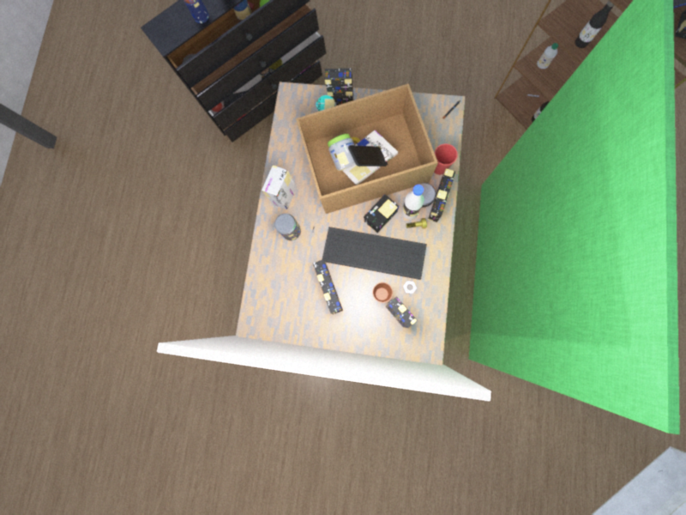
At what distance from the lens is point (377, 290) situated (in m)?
1.315

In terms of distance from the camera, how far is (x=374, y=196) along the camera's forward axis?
1353 mm

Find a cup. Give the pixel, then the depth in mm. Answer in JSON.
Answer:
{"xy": [382, 292], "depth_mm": 1313}

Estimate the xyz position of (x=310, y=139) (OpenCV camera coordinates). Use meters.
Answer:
(-0.122, -0.447, 1.413)

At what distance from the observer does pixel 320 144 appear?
4.679 feet

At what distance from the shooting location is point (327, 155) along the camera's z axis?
4.647 feet

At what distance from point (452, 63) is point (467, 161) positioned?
2.239 feet

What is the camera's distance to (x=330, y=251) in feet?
4.390

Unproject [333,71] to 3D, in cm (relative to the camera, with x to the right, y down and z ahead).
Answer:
(-3.1, -63.2, 127.0)

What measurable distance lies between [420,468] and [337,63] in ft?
8.230

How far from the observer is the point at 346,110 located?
129.3 cm

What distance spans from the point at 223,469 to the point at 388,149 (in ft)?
6.327

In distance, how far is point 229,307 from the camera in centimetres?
223.7

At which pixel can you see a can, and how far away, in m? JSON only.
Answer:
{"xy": [287, 227], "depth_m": 1.267}

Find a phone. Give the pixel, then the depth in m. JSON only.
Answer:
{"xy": [367, 155], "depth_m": 1.229}

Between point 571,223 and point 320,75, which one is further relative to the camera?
point 320,75

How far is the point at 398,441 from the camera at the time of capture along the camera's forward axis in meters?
2.046

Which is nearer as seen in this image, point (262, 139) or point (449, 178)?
point (449, 178)

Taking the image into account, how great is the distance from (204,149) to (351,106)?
148.9cm

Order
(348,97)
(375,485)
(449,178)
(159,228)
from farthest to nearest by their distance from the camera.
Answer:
(159,228), (375,485), (348,97), (449,178)

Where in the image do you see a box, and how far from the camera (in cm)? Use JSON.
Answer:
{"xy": [339, 85], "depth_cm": 130.1}
